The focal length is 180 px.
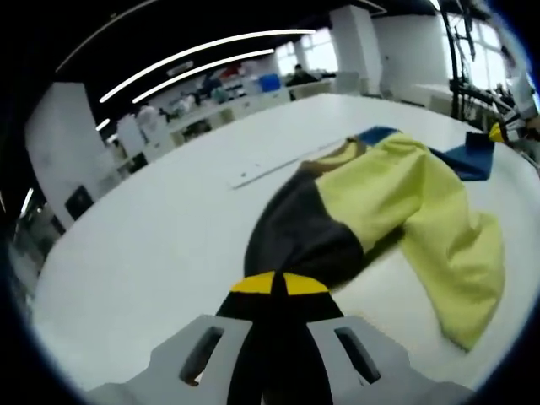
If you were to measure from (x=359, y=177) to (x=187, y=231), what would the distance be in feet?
0.765

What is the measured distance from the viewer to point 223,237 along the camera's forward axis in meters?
0.208

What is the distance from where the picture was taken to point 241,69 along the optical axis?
4.800 metres

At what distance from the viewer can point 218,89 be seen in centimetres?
462.1

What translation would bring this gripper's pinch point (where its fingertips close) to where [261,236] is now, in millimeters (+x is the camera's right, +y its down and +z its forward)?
(-11, -14, 40)

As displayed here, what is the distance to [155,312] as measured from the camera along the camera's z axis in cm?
13.3

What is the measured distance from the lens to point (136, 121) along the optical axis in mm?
1418

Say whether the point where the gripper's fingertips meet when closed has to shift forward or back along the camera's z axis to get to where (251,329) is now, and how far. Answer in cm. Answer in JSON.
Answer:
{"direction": "back", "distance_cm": 6.8}

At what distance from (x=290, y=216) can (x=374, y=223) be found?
0.255ft

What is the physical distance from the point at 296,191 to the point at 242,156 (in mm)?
241

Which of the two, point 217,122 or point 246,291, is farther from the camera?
point 217,122

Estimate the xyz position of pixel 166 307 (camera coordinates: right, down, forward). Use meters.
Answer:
(-0.119, 0.119, 0.139)

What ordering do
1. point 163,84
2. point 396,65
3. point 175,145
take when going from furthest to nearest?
point 163,84
point 396,65
point 175,145

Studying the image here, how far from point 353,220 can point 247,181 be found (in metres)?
0.202

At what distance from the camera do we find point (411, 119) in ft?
1.259

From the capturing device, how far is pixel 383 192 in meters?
0.141

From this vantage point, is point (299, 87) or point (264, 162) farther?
point (299, 87)

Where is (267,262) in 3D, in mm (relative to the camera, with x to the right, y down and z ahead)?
(-7, 52, 135)

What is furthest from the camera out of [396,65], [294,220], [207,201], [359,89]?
[396,65]

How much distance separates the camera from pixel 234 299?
0.254ft

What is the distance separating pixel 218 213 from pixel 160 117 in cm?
201.3

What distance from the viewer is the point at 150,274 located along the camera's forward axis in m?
0.179

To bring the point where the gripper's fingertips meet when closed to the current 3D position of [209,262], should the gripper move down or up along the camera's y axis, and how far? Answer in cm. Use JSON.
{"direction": "down", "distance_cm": 2.2}

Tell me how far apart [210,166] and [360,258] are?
1.229ft

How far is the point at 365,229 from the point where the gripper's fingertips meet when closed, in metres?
0.079

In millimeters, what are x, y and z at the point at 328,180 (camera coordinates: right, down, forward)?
(55, -18, 185)
